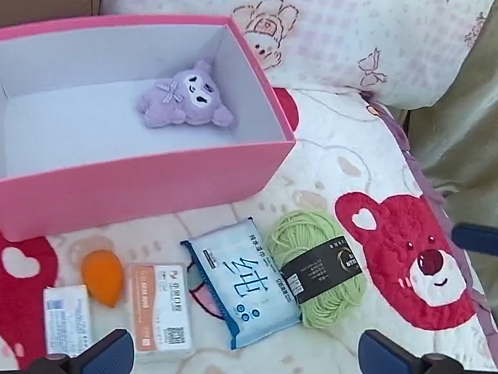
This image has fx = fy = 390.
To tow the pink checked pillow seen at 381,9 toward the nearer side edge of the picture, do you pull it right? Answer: yes
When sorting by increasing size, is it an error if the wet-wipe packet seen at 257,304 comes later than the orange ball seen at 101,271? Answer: no
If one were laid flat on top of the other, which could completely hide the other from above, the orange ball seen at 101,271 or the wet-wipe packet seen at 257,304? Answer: the wet-wipe packet
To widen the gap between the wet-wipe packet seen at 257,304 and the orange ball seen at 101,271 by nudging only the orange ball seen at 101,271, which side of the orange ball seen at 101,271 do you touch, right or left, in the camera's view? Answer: right
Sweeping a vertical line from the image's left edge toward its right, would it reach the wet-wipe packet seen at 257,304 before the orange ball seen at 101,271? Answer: no
